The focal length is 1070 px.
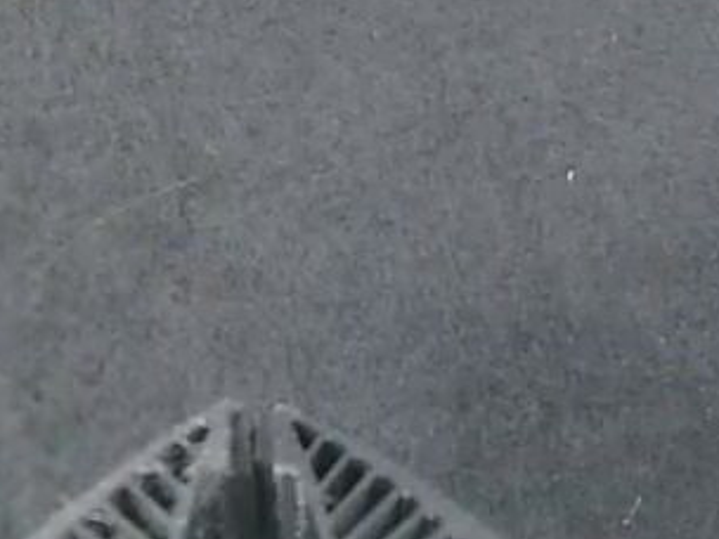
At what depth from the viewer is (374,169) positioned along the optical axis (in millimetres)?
182

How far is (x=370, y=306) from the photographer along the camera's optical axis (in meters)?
0.18

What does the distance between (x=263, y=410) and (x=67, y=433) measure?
0.109ft

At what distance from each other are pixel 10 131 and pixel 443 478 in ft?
0.32

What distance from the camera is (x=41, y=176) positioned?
0.19 metres

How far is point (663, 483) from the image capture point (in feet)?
0.54

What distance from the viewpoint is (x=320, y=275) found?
0.18 meters

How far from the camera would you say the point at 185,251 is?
18.1 centimetres

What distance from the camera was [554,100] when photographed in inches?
7.22

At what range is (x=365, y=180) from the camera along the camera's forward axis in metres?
0.18

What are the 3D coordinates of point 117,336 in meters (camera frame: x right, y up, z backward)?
(-0.040, -0.011, -0.178)

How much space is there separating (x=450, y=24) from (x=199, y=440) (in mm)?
96

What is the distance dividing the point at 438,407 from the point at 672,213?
5.0 centimetres

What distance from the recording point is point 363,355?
0.17m

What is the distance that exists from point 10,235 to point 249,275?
0.140 feet

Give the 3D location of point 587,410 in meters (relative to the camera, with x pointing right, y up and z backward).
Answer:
(0.036, -0.022, -0.169)

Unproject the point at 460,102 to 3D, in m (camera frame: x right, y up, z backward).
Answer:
(0.017, 0.028, -0.185)
